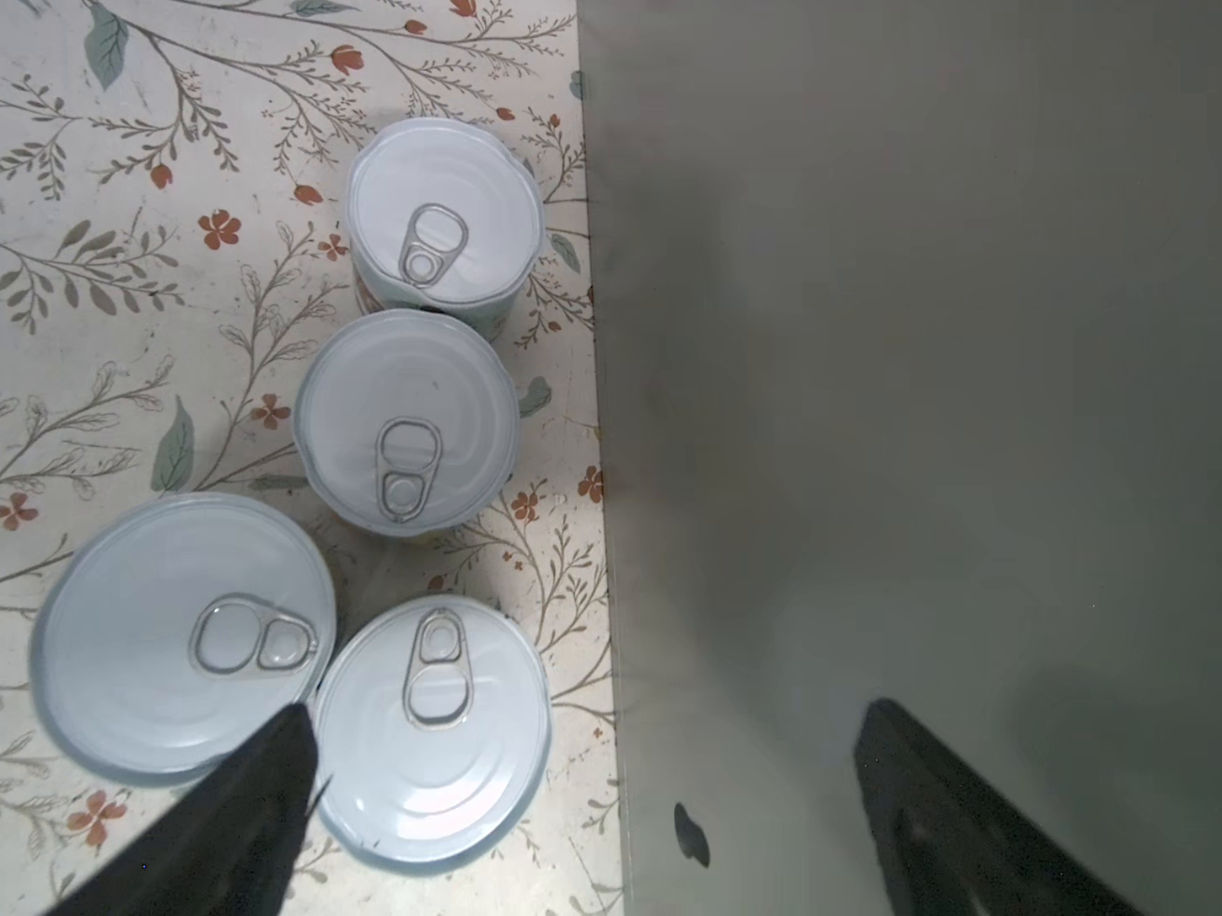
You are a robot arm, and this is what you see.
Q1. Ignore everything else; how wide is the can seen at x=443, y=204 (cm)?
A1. 7.3 cm

